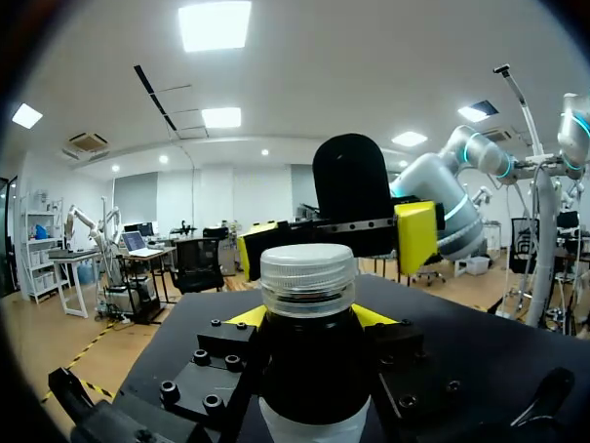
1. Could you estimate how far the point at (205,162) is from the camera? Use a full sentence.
Measured from the camera, the point at (205,162) is 360.3 cm away.
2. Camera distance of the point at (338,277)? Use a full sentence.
From the lens, the point at (338,277) is about 8.1 cm away.
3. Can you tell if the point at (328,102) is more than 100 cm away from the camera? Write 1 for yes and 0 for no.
1
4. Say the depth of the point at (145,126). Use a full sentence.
From where the picture was taken, the point at (145,126) is about 212.8 cm away.
